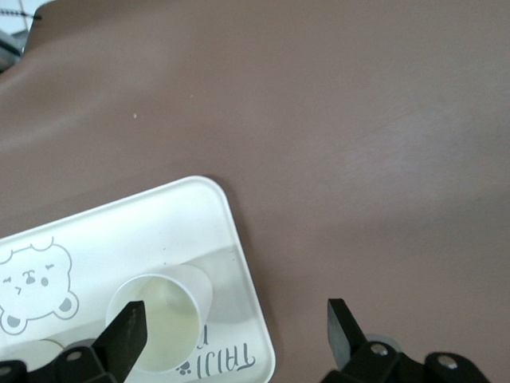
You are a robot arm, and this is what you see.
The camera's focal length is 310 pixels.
fingers to the tray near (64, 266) forward along the gripper's pointing direction = 16cm
sideways move to the tray = left: 19cm
